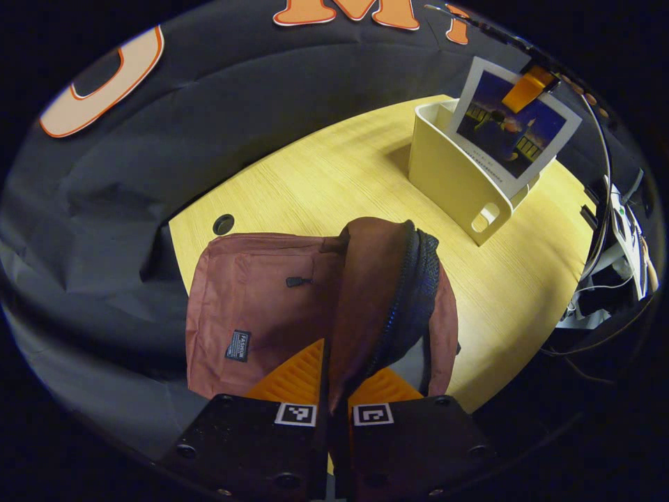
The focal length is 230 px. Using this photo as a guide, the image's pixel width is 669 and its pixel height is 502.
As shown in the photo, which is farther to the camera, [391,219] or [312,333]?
[391,219]

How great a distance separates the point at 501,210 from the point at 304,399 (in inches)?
13.95

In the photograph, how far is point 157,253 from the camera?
1.342 feet

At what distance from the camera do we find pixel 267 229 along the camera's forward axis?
431 mm

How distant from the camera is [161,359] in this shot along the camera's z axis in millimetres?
332

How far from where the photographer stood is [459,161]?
27.7 cm

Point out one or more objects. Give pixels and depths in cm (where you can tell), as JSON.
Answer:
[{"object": "held book", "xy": [512, 129]}, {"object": "yellow table", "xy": [327, 182], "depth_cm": 46.6}, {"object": "bookshelf", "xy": [449, 174], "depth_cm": 32.0}, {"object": "reddish-brown schoolbag", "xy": [258, 299], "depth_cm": 28.6}]

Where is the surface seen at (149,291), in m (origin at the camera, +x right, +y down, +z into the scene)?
(-0.405, 0.097, 0.357)

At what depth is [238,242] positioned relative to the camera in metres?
0.303

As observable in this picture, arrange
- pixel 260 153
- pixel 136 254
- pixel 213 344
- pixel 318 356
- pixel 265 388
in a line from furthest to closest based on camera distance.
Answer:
pixel 260 153
pixel 136 254
pixel 213 344
pixel 318 356
pixel 265 388

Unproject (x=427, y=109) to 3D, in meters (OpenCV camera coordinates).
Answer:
(0.169, -0.288, 0.298)

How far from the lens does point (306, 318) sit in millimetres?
277

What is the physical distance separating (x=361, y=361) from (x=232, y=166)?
1.778 feet

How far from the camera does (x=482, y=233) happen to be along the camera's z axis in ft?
1.120

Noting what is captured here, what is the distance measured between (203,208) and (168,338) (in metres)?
0.364

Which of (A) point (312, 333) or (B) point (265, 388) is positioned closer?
(B) point (265, 388)

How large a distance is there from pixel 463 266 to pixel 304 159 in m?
0.448

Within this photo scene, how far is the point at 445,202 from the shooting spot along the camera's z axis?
1.257ft
